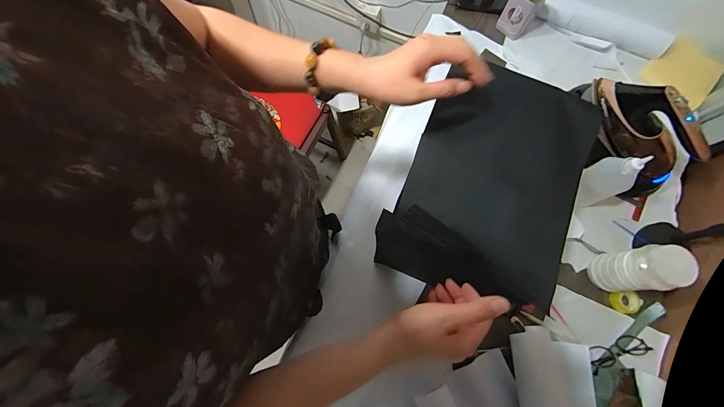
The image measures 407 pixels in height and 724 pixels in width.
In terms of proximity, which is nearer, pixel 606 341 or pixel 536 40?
pixel 606 341

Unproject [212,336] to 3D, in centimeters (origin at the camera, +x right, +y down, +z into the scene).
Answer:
(-10.2, 9.1, 22.2)

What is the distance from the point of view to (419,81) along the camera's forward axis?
0.359 metres

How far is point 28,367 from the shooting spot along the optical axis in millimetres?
144

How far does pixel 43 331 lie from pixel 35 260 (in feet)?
0.118

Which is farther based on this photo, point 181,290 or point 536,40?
point 536,40

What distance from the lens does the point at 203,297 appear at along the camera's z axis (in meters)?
0.213

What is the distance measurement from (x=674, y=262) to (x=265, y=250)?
2.235ft

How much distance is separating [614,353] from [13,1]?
94.1 centimetres

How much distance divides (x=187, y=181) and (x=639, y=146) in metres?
0.915

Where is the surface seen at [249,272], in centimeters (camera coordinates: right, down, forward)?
(-8.8, 5.5, 25.6)

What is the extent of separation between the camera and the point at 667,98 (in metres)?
0.632

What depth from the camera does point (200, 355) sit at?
0.218 m

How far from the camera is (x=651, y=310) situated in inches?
27.08

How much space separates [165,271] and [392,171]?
2.097ft

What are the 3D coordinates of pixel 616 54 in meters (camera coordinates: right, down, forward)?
(0.684, -0.399, 0.873)

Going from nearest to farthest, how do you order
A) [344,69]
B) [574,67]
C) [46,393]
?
1. [46,393]
2. [344,69]
3. [574,67]

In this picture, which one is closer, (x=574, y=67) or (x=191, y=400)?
(x=191, y=400)

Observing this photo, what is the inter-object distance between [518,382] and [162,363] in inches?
26.82

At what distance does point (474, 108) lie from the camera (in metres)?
0.459

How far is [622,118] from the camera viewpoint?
2.289 ft

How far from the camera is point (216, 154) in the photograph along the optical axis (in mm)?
223

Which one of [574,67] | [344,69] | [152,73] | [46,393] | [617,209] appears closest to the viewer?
[46,393]
